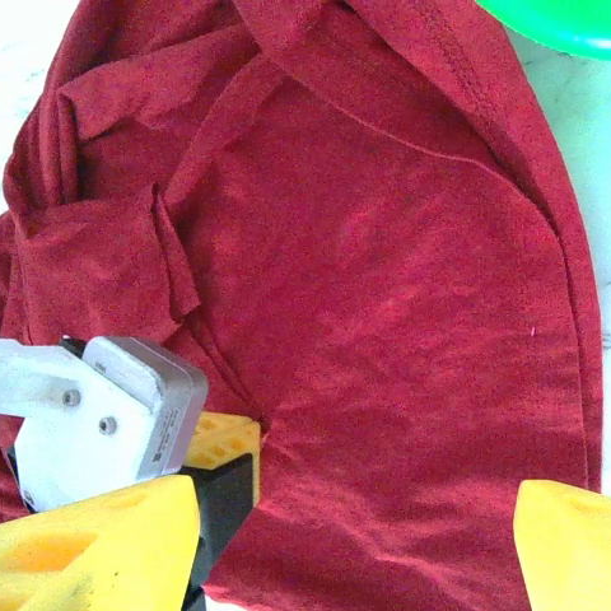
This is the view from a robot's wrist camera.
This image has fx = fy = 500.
<question>how much to nudge the hand left or right for the red t-shirt at [392, 280]</question>
<answer>About 16 mm right, I think.</answer>
<question>How deep is the red t-shirt at [392, 280] relative to the fingertips, in the gripper's pointing direction?</question>
<answer>155 mm.</answer>
